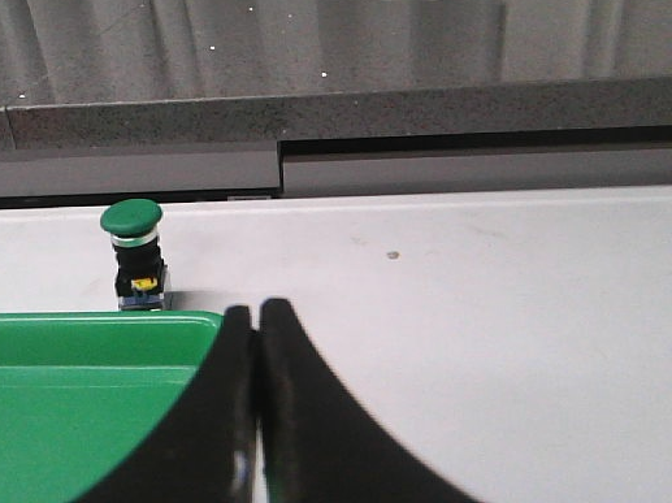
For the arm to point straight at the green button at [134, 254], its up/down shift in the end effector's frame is 11 cm down.
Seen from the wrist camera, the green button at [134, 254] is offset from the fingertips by 8 cm to the left.
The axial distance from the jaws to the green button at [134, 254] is 25 cm.
